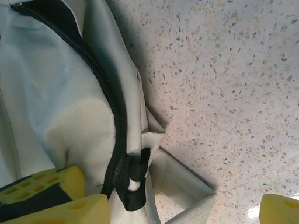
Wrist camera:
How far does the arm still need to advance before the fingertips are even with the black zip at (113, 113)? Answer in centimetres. Still 9.6 cm.
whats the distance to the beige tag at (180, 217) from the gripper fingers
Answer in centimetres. About 10.6 cm.
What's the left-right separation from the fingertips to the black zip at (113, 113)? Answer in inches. 2.2 in left to line up with the black zip at (113, 113).
